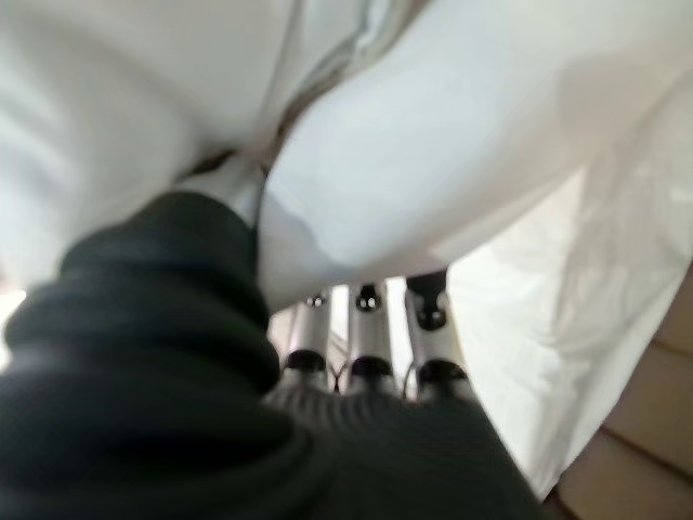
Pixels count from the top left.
Query: How far does the surface at (x=599, y=189) lie from the point of view of this shot?
Result: 282 mm
Query: Tell me the distance between the camera and the surface at (x=666, y=236).
Result: 310 mm
Query: how far away is the surface at (x=544, y=316) from the camera in this shot
Result: 331 mm
Query: Could you check if the surface at (x=577, y=199) is closer to the camera than 200 mm? (yes/no)
Result: no
Query: Find the depth of the surface at (x=628, y=249).
Result: 309 mm
Query: Please tell me the depth of the surface at (x=622, y=236) as seen from the camera.
Result: 303 mm
Query: Where along the depth axis is the surface at (x=675, y=275), counting from the camera?
Result: 328 mm
Query: distance between the surface at (x=599, y=189) and the surface at (x=577, y=199)?
Result: 18 mm
